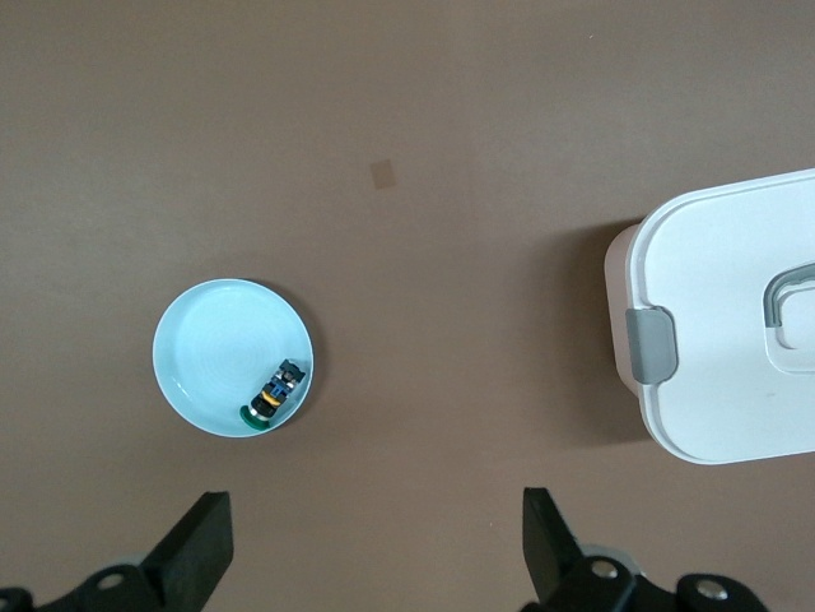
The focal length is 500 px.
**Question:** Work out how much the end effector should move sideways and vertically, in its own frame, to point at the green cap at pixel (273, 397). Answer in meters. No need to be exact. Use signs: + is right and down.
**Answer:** (-0.14, 0.07)

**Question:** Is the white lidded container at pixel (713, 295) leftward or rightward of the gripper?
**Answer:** right

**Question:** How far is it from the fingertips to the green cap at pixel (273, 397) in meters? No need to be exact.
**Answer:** 0.41

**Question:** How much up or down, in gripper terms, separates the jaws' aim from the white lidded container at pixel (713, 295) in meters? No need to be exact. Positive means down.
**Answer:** -0.05

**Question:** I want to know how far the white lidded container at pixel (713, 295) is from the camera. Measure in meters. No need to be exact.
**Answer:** 0.40

